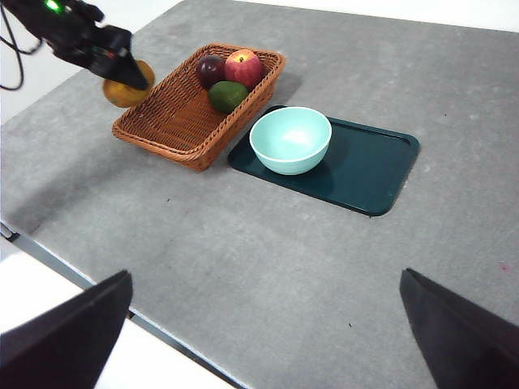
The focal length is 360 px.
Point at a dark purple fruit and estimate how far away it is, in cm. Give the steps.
Location: (212, 65)
Opposite edges: (196, 72), (224, 72)
Apparent size = 224 - 196 = 28 px
Actual size: about 5.3 cm
Depth = focal length * actual size / apparent size = 360 * 5.3 / 28 = 68.1 cm
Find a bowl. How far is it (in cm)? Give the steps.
Location: (289, 139)
Opposite edges: (250, 141), (328, 141)
Apparent size = 328 - 250 = 78 px
Actual size: about 11.6 cm
Depth = focal length * actual size / apparent size = 360 * 11.6 / 78 = 53.5 cm
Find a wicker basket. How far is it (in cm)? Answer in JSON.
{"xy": [175, 123], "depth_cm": 67.2}
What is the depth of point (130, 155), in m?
0.649
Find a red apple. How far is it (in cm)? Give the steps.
Location: (244, 66)
Opposite edges: (227, 59), (262, 76)
Apparent size = sqrt((262 - 227)^2 + (76 - 59)^2) = 39 px
Actual size: about 6.9 cm
Depth = focal length * actual size / apparent size = 360 * 6.9 / 39 = 63.7 cm
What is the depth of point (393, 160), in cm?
54.3
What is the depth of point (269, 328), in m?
0.414
